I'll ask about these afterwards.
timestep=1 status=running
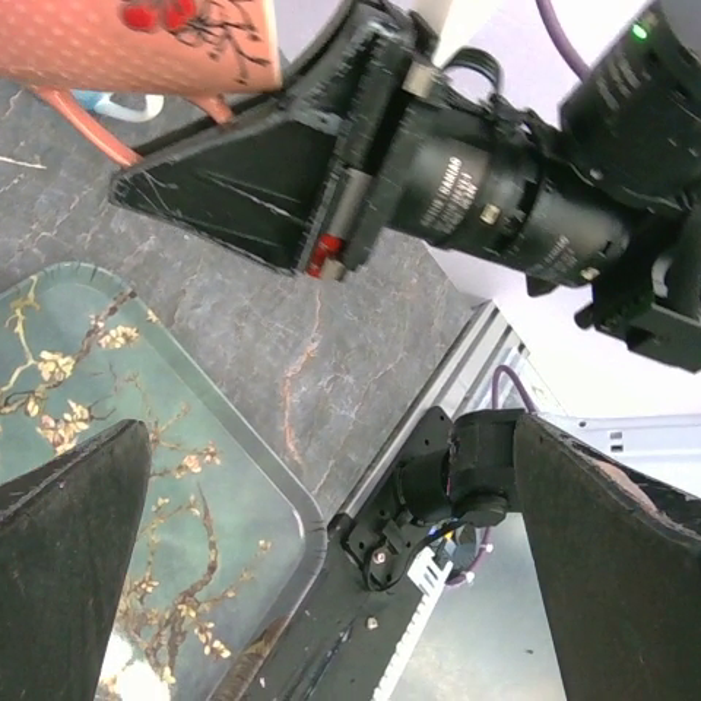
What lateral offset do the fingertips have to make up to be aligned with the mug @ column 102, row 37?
For the fingers to line up with the mug @ column 102, row 37, the hand should shift 2.7in left.
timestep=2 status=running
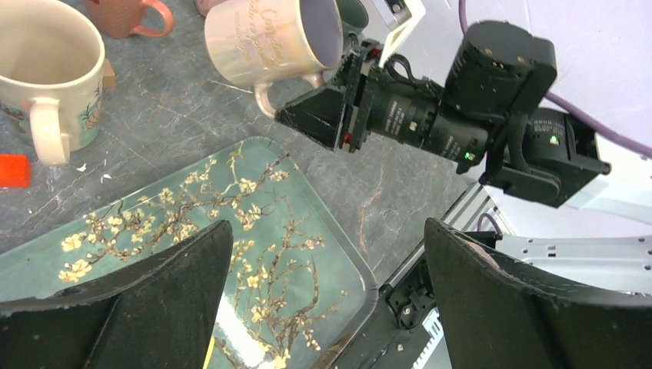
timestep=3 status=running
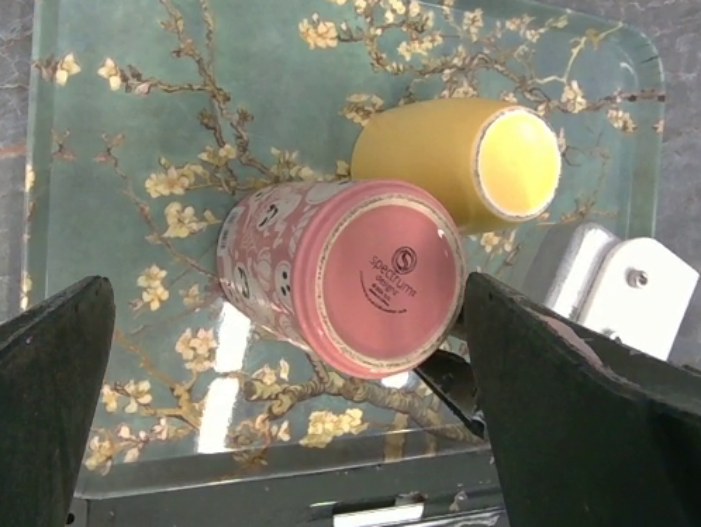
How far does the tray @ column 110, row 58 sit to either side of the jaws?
The sideways correction needed to align the end effector with the tray @ column 110, row 58 is 3.7in left.
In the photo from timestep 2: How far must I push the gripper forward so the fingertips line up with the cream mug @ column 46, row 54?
In the gripper's forward direction, the gap from the tips to the cream mug @ column 46, row 54 measures 8.8in.
